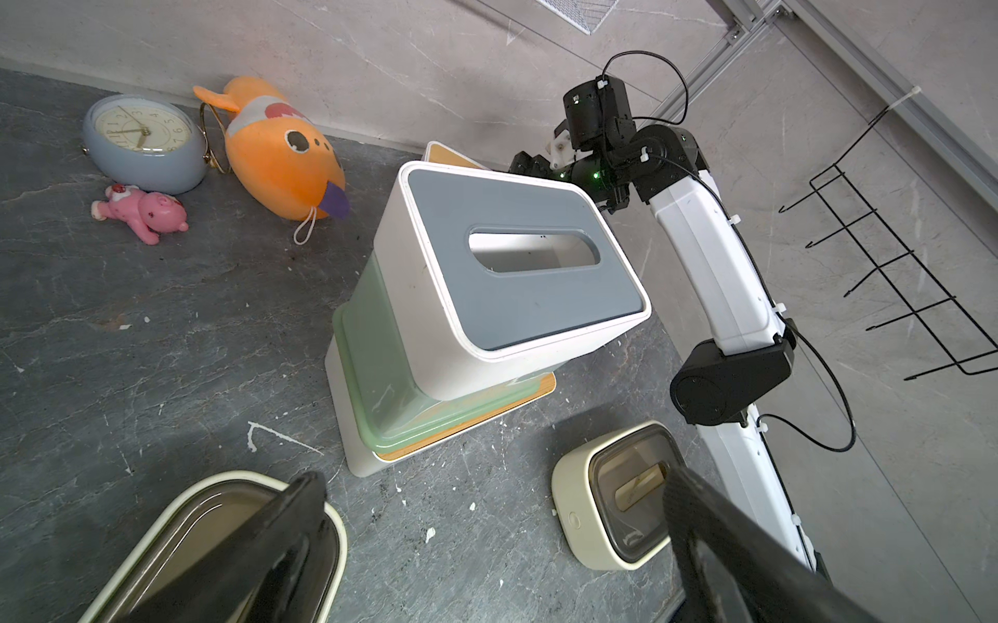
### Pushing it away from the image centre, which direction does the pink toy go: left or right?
Left

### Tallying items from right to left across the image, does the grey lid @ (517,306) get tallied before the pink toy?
Yes

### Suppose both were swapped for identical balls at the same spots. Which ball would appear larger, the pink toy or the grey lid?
The grey lid

